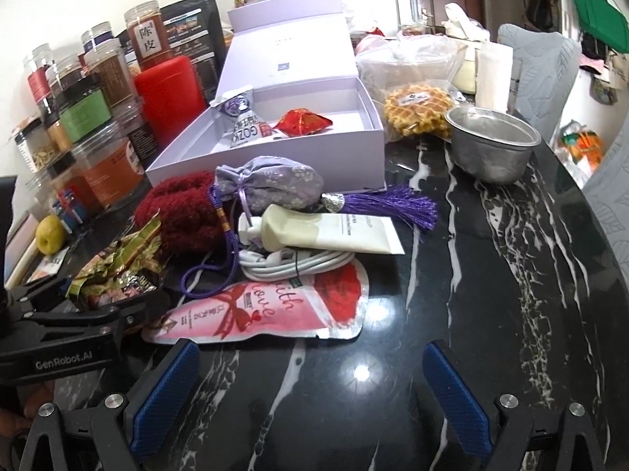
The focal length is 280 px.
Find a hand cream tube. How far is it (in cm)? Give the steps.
Location: (280, 227)
Endpoints: (238, 227), (395, 231)
Apparent size = √((395 − 238)² + (231 − 227)²) = 157 px
Actual size ≈ 10.1 cm
Distance = focal length × actual size ÷ apparent size = 280 × 10.1 ÷ 157 = 18.0 cm
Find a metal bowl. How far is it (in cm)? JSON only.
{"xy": [492, 143], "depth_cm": 17.8}
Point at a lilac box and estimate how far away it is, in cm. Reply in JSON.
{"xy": [290, 47], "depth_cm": 36.6}
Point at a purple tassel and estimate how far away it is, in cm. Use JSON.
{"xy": [399, 202], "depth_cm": 20.5}
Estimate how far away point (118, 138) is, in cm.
26.7
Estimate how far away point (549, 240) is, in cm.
16.6
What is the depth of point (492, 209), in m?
0.198
